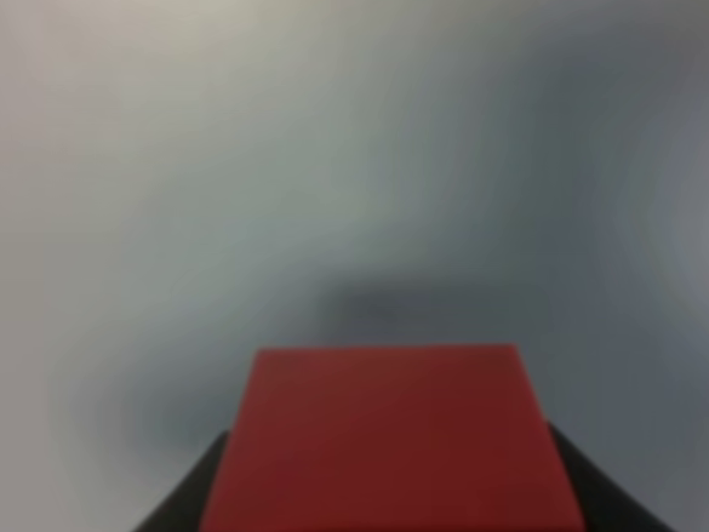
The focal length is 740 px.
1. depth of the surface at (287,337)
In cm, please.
18 cm.
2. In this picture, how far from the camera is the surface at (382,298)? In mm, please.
177 mm.
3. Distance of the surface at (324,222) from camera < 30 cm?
Yep.
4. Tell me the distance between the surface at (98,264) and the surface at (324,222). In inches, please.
2 in.
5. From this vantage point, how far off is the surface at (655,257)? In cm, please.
17 cm.
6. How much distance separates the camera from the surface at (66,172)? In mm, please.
167 mm.
